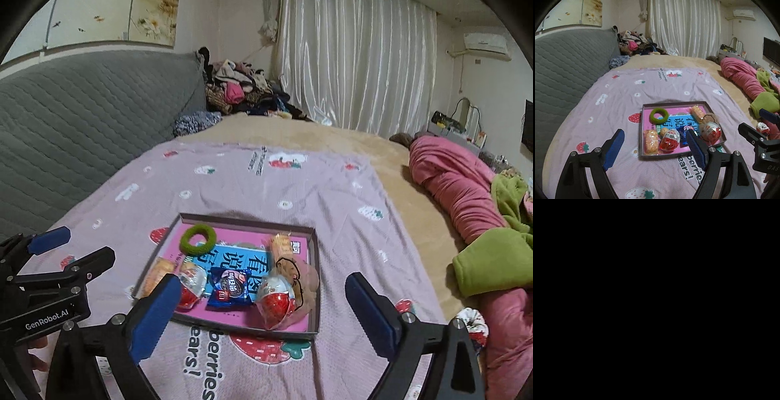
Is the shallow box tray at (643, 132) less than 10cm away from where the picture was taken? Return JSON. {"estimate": false}
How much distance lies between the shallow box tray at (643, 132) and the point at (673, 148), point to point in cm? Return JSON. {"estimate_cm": 12.5}
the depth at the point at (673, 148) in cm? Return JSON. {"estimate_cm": 26.1}
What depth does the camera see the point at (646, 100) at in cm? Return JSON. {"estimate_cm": 46.7}
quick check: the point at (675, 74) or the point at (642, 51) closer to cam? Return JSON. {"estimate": "point at (675, 74)"}
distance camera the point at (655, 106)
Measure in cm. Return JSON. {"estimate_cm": 42.3}
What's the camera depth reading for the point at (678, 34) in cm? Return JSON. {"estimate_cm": 189.4}
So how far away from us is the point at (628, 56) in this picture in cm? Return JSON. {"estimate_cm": 125.1}
